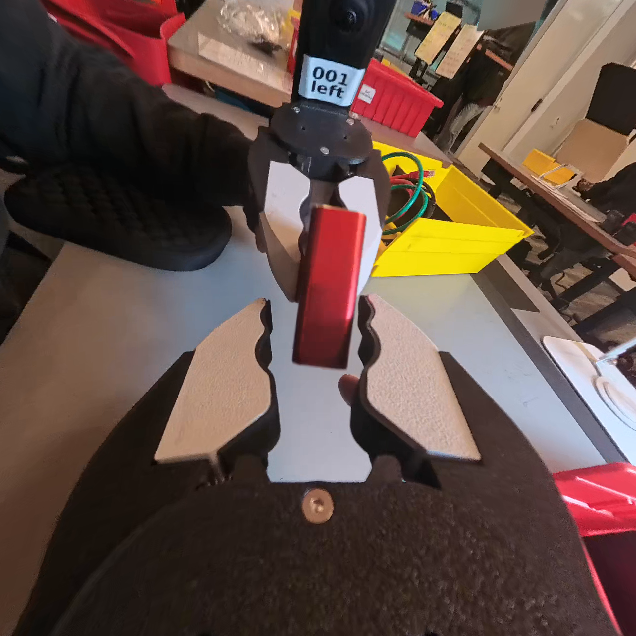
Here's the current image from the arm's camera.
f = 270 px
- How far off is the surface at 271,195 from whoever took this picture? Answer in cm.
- 15.9 cm
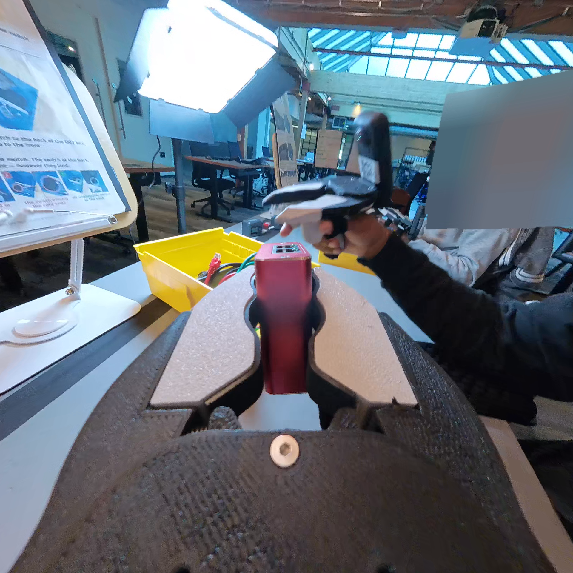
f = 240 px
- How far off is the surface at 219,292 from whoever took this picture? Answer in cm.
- 10.4 cm
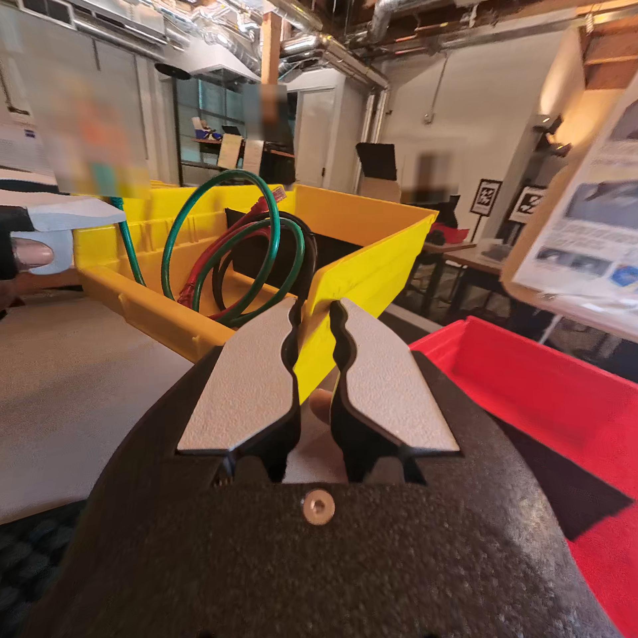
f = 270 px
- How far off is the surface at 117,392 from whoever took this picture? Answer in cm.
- 32.0 cm
